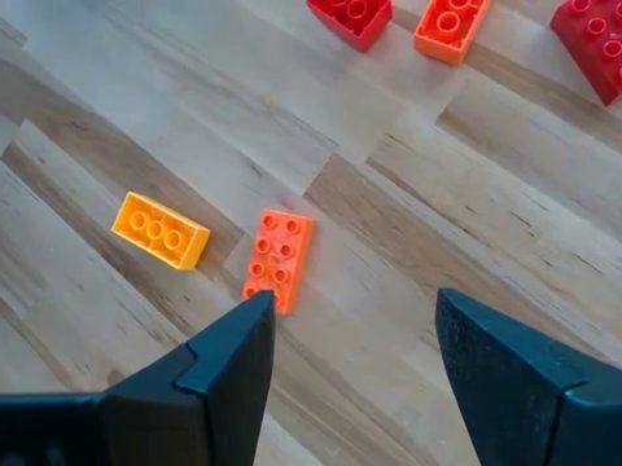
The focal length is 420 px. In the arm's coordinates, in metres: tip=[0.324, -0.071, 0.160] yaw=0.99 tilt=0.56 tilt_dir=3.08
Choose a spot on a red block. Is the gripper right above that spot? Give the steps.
Red block: pixel (616, 47)
Spot straight below the gripper: (412, 294)
Error right in the picture ≈ 0.117 m
Error up in the picture ≈ 0.139 m
Picture right, in the arm's axes = (cos(yaw), sin(yaw)) = (cos(0.99), sin(0.99)) = (0.549, 0.836)
Picture up, in the arm's axes = (-sin(yaw), cos(yaw)) = (-0.836, 0.549)
Move = error right * picture right + error up * picture up = 0.117 * (0.549, 0.836) + 0.139 * (-0.836, 0.549) = (-0.052, 0.174) m
New position = tip + move = (0.324, -0.071) + (-0.052, 0.174) = (0.272, 0.103) m
Length of the move = sqrt((-0.052)^2 + 0.174^2) = 0.182 m
Lined up (within 0.02 m)? 0.182 >= 0.02, so no
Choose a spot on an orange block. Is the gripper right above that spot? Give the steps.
Orange block: pixel (149, 224)
Spot straight below the gripper: (412, 294)
Error right in the picture ≈ -0.176 m
Error up in the picture ≈ 0.046 m
Picture right, in the arm's axes = (cos(yaw), sin(yaw)) = (cos(0.99), sin(0.99)) = (0.549, 0.836)
Picture up, in the arm's axes = (-sin(yaw), cos(yaw)) = (-0.836, 0.549)
Move = error right * picture right + error up * picture up = -0.176 * (0.549, 0.836) + 0.046 * (-0.836, 0.549) = (-0.135, -0.122) m
New position = tip + move = (0.324, -0.071) + (-0.135, -0.122) = (0.189, -0.193) m
Length of the move = sqrt((-0.135)^2 + (-0.122)^2) = 0.182 m
Lined up (within 0.02 m)? 0.182 >= 0.02, so no
